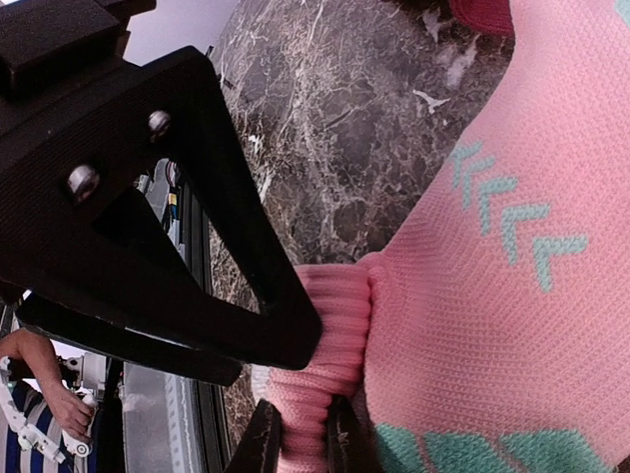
The range from the camera to point column 471, row 314 is 2.5 in.
Between point column 428, row 30 and point column 235, row 183, the object deeper in the scene is point column 428, row 30.
The z-distance from the camera to point column 297, row 374 is 3.2 in.
